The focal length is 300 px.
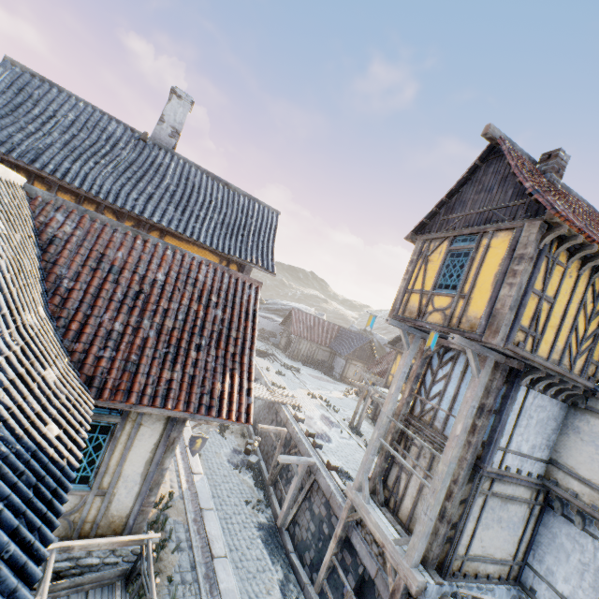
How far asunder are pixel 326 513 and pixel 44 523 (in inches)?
448

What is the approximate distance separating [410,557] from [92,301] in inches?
379

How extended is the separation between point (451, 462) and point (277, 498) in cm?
1007

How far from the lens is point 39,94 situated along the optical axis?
9516 millimetres

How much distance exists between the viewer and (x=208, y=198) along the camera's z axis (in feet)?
39.1

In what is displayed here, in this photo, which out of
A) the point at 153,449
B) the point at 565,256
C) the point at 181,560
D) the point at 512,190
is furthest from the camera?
the point at 512,190

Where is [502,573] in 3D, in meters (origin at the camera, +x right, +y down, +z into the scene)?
(5.69, 7.69, 8.41)

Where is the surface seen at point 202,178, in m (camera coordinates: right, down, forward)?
(-3.96, -4.96, 12.26)

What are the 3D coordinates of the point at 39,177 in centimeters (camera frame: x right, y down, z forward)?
(-750, -353, 865)

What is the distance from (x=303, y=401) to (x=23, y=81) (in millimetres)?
20681

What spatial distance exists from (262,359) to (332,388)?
7.53 meters

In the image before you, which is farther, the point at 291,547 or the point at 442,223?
the point at 291,547

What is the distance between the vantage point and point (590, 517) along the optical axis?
7824 mm

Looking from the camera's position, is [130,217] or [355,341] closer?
[130,217]

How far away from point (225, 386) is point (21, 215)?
4849 mm

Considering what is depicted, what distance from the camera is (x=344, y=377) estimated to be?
3494 cm

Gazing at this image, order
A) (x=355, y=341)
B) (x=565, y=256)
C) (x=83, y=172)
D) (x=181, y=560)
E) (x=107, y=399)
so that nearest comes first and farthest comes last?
(x=107, y=399)
(x=181, y=560)
(x=565, y=256)
(x=83, y=172)
(x=355, y=341)

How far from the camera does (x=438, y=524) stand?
7.89 meters

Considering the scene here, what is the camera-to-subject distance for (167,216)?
10.2 metres

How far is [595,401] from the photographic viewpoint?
8117 mm

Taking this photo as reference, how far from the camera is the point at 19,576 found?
2164 millimetres

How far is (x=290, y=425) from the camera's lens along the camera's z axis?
1655 cm

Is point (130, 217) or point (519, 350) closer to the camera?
point (519, 350)
